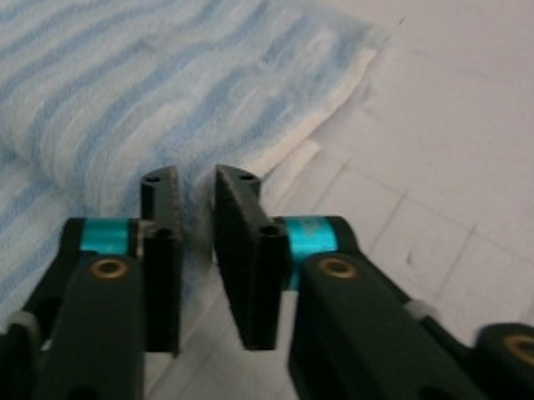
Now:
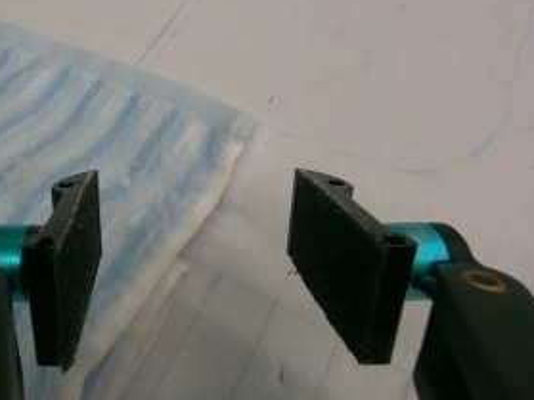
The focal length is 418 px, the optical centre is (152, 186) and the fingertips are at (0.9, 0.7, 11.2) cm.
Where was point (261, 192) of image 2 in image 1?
[390, 99]
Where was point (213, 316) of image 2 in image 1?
[339, 200]
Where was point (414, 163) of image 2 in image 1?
out of view
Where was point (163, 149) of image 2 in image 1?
[295, 46]
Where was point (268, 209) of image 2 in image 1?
[398, 115]
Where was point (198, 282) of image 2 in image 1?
[324, 170]
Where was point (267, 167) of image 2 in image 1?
[396, 78]
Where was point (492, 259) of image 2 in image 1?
out of view
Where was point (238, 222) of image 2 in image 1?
[368, 120]
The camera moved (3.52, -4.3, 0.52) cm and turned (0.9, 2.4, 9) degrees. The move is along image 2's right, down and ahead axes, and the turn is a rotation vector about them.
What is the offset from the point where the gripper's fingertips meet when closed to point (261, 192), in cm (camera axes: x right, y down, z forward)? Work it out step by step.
In image 1: (390, 99)
Lens distortion: small
With the camera's turn undone = (390, 99) rotated by (-0.9, -2.4, -9) degrees = (351, 74)
Shift in y = 74 - 192 = -118 px
Pixels from centre = 74 - 186 = -112 px
Depth = (focal length * move down - pixels from centre * move ahead) / shift = (418 * (-4.3) - (-112) * 0.52) / (-118) = (-1797.4 - (-58.24)) / (-118) = -1739.16 / (-118) = 14.7 cm
Right of the camera = (x - centre x) * depth / focal length = (261 - 152) * 14.7 / 418 = 3.8 cm
Down from the camera = (y - centre y) * depth / focal length = (192 - 186) * 14.7 / 418 = 0.2 cm
From the fingertips = (right, down, depth) - fingertips = (3.8, 0.2, 14.7) - (0.9, 0.7, 11.2) = (2.9, -0.5, 3.5) cm
Would the fingertips close on that exact spot? no
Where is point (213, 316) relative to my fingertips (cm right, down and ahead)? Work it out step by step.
In image 1: (339, 200)
Lens distortion: small
With the camera's turn undone = (339, 200) rotated by (-0.9, -2.4, -9) degrees = (319, 179)
Shift in y = 179 - 316 = -137 px
Pixels from centre = 179 - 186 = -7 px
Depth = (focal length * move down - pixels from centre * move ahead) / shift = (418 * (-4.3) - (-7) * 0.52) / (-137) = (-1797.4 - (-3.64)) / (-137) = -1793.76 / (-137) = 13.1 cm
Right of the camera = (x - centre x) * depth / focal length = (213 - 152) * 13.1 / 418 = 1.9 cm
Down from the camera = (y - centre y) * depth / focal length = (316 - 186) * 13.1 / 418 = 4.1 cm
From the fingertips = (right, down, depth) - fingertips = (1.9, 4.1, 13.1) - (0.9, 0.7, 11.2) = (1.0, 3.4, 1.9) cm
Would the fingertips close on that exact spot? no
